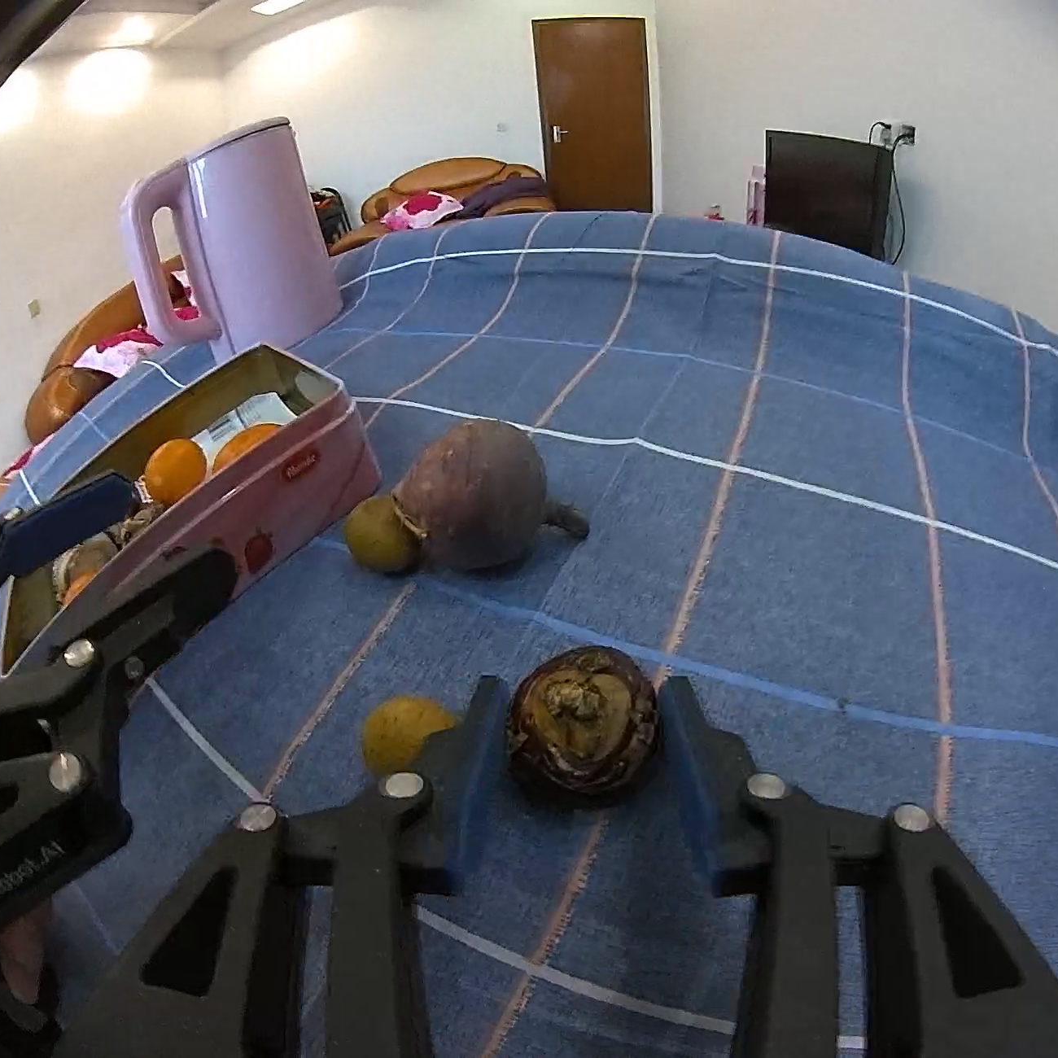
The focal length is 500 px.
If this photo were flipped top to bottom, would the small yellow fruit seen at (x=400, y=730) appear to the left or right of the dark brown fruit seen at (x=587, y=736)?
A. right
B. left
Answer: B
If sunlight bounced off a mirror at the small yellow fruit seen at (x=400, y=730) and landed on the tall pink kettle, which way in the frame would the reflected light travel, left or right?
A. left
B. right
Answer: A
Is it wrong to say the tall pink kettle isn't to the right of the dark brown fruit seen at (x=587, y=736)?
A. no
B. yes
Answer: A
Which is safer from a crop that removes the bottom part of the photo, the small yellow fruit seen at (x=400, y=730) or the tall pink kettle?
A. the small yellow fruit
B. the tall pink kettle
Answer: B
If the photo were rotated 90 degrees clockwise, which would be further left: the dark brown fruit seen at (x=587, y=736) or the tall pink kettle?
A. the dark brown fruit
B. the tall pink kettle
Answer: A
